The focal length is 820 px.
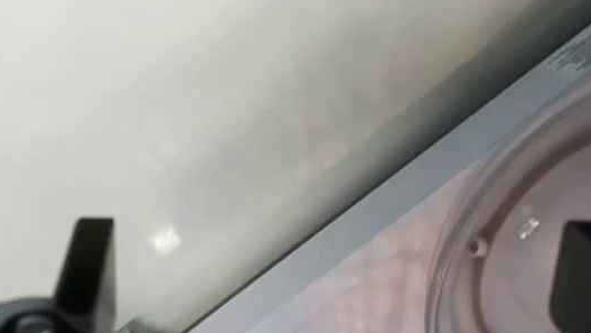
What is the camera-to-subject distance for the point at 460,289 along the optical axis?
553mm

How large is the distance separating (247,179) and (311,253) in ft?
0.208

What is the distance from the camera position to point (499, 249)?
0.550 m

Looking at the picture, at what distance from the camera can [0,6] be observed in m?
0.384

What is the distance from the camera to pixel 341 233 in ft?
1.680

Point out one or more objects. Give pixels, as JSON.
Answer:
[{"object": "glass turntable", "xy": [580, 182]}]

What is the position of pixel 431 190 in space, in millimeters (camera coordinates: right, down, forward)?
(79, 14, 507)

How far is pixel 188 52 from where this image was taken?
1.428 feet

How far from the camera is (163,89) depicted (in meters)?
0.440

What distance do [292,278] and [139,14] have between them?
190 mm

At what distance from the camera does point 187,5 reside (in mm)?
423

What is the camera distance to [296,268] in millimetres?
510

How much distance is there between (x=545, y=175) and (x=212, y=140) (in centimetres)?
21.3

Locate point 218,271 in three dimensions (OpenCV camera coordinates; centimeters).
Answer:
(-4.9, 6.6, 51.2)

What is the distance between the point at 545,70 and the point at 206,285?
0.246 m

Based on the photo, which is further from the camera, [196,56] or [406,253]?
[406,253]

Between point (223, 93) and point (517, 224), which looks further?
point (517, 224)
